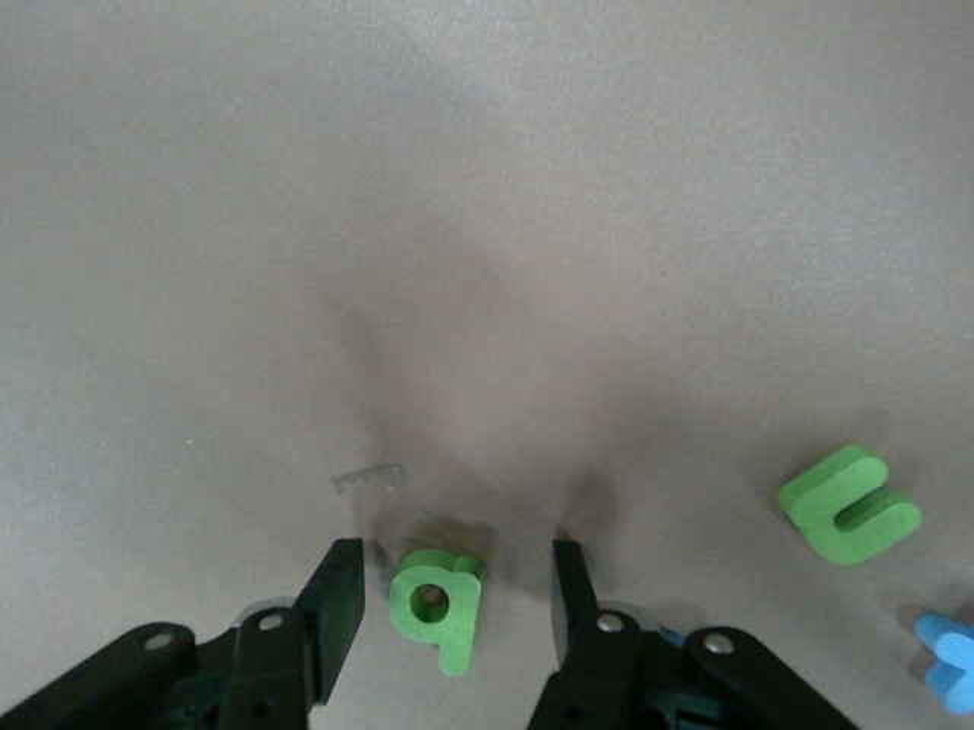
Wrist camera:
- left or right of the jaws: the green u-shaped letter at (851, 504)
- Right
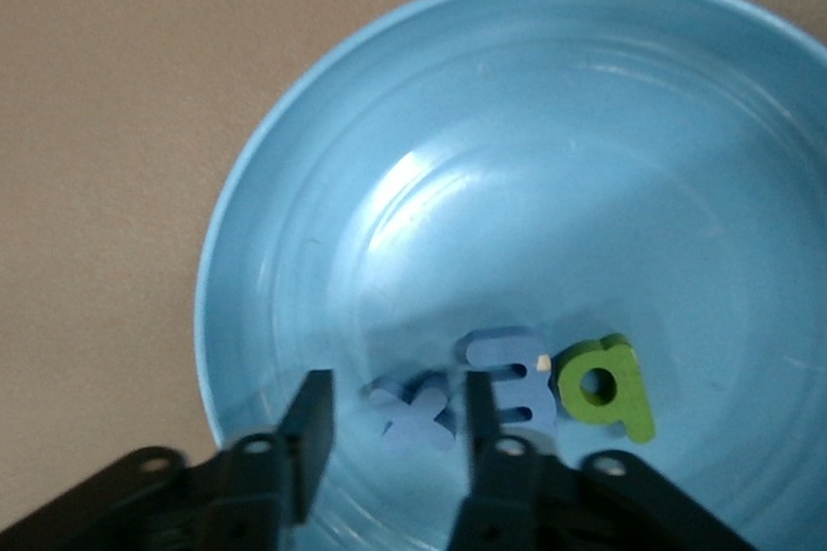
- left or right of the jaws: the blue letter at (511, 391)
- Right
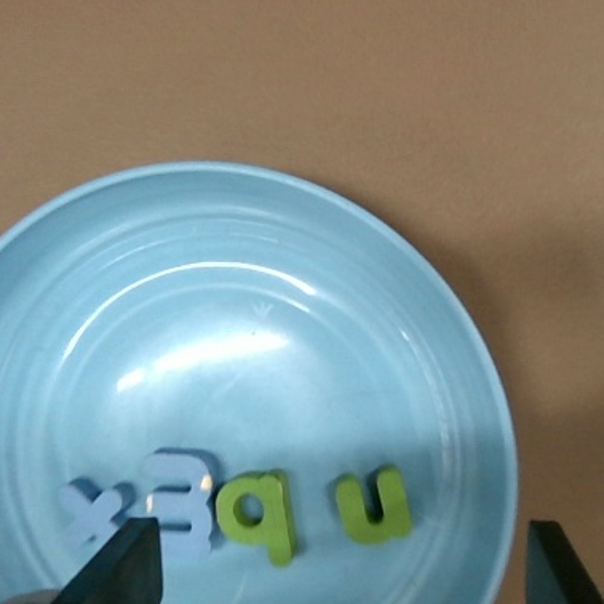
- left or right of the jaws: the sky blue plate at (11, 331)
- Left
